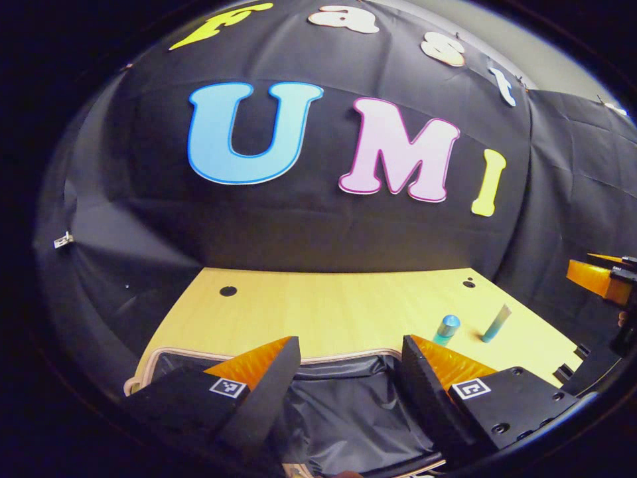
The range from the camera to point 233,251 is 66.4 centimeters.
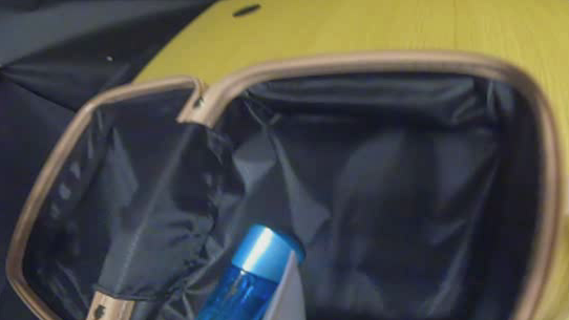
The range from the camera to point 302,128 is 27.4 centimeters.
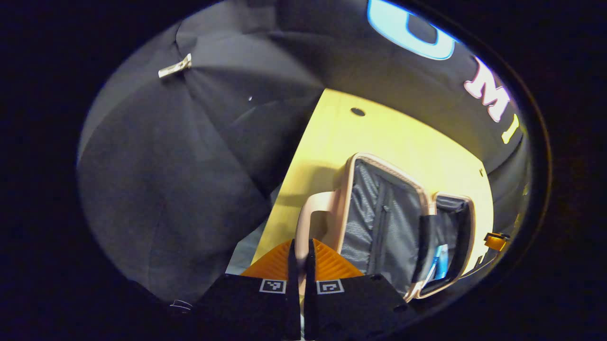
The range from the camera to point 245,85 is 39.2 centimeters.
